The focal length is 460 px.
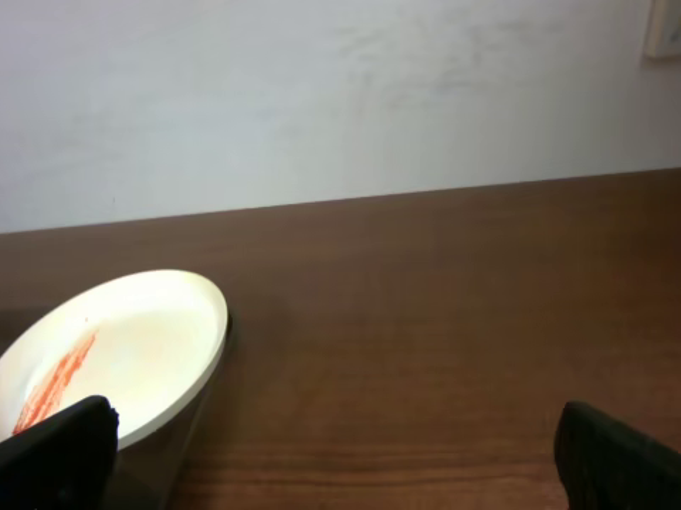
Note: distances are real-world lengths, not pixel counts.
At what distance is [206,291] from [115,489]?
0.17 m

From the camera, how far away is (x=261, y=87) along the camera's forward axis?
1.799ft

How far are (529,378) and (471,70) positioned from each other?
37.5cm

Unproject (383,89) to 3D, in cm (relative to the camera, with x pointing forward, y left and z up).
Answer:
(54.8, -5.2, 19.7)

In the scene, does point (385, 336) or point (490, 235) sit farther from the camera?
point (490, 235)

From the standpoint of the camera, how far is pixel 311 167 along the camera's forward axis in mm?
599

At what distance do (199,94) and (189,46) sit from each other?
0.178 ft

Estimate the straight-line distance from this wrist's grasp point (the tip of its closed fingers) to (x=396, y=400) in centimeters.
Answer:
22.8

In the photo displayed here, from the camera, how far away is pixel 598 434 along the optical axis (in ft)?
0.27

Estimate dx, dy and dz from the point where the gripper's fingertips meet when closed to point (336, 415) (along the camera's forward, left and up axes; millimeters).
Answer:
(211, 1, -73)

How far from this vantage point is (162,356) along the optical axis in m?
0.37

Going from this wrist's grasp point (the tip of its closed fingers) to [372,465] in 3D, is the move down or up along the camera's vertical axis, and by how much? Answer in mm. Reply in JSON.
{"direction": "down", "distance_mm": 89}

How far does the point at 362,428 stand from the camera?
0.966ft

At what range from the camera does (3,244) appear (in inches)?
25.11

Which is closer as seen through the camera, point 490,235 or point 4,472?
point 4,472

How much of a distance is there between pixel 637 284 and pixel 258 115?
44.0 cm

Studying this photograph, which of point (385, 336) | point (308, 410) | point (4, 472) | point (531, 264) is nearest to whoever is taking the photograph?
point (4, 472)

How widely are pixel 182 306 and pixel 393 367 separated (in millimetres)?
196

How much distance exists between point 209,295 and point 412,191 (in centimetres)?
32.5

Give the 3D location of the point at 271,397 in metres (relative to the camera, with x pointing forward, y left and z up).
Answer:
(0.327, 0.049, -0.101)

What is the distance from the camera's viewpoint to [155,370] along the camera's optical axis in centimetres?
35.9

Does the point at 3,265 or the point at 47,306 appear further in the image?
the point at 3,265

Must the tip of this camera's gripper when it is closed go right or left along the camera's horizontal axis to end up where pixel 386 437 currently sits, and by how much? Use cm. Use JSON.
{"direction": "right", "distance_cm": 3.0}

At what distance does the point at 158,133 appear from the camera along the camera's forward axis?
0.58 metres

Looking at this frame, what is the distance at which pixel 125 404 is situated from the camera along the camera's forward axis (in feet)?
1.09

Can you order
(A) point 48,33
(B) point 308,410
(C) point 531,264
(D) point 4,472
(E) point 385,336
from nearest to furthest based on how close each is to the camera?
(D) point 4,472
(B) point 308,410
(E) point 385,336
(C) point 531,264
(A) point 48,33

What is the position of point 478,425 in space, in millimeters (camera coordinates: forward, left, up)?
(285, -85, -106)
